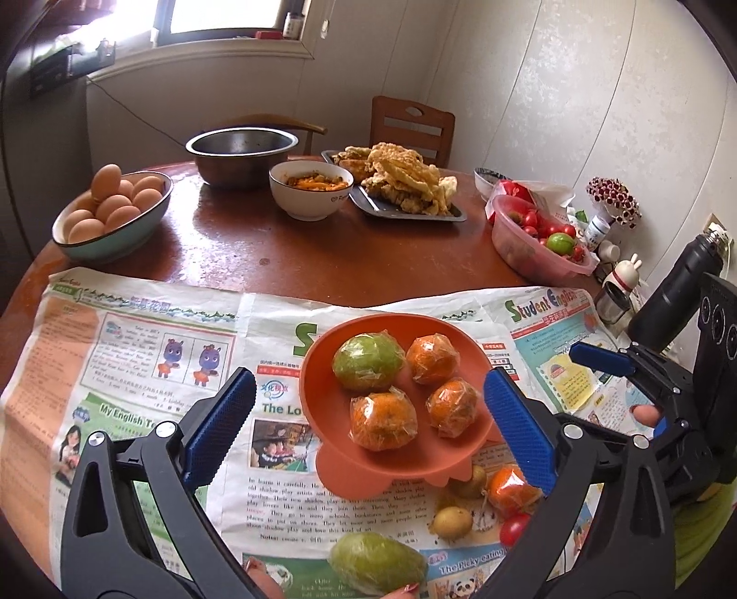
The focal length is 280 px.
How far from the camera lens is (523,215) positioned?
0.47 metres

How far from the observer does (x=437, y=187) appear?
452mm

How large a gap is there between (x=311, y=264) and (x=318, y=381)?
15.4cm

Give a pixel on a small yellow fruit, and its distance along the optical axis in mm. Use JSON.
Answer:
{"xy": [454, 523], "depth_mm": 130}

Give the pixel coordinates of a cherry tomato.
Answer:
(514, 530)

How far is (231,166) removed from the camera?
13.39 inches

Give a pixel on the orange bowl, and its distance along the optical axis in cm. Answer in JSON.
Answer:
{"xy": [323, 415], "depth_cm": 17.3}

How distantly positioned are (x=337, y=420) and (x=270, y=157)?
1.171 feet

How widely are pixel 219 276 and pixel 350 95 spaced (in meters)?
1.14

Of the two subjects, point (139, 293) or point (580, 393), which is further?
point (580, 393)

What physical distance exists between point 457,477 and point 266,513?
4.90 inches

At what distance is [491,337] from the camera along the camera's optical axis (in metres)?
0.29

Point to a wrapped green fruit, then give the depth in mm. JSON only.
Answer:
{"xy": [369, 362], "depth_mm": 188}

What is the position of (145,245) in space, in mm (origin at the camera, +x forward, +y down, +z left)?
(267, -61, 275)

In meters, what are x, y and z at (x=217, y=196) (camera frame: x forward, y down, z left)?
(0.374, -0.151, 0.231)

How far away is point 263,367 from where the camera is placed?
0.667 ft

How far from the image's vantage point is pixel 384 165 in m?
0.43

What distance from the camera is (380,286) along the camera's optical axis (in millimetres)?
309

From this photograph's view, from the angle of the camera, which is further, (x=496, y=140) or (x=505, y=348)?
(x=496, y=140)

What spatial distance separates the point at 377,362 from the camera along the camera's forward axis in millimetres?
190

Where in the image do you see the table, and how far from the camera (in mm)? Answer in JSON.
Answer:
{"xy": [323, 249], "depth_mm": 334}

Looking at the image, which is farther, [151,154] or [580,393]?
[151,154]

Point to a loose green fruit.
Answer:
[378, 565]
